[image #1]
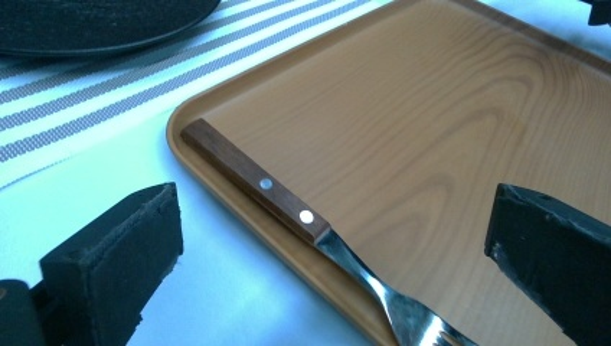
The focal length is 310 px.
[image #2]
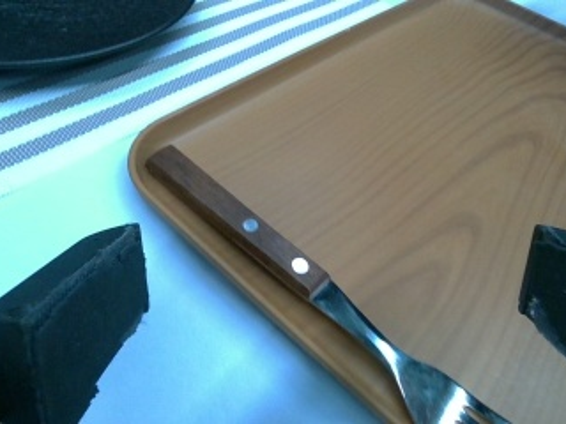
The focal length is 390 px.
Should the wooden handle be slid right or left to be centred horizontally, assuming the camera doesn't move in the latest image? Right.
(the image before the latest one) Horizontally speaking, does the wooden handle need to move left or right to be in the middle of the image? Right.
